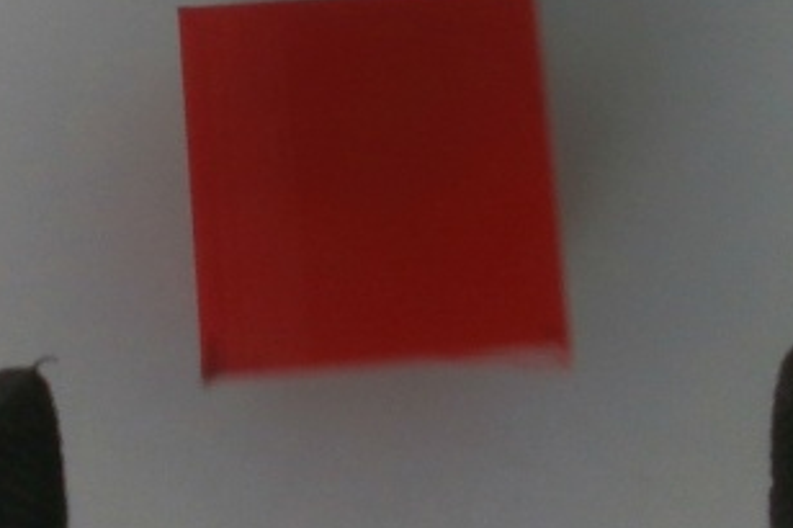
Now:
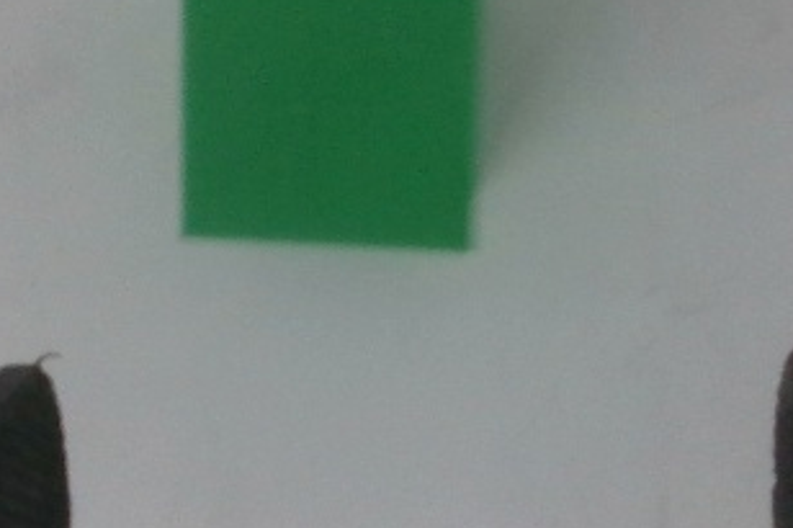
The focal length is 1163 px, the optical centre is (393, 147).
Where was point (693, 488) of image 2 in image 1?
out of view
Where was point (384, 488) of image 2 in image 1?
out of view
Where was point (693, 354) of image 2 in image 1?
out of view
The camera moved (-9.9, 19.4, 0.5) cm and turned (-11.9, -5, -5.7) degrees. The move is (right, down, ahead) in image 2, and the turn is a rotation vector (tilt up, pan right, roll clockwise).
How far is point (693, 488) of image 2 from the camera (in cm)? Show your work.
In image 1: out of view, so can't triangulate
Depth by eye ≈ 24.8 cm
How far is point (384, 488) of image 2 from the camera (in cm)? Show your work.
In image 1: out of view, so can't triangulate
Depth by eye ≈ 25.2 cm
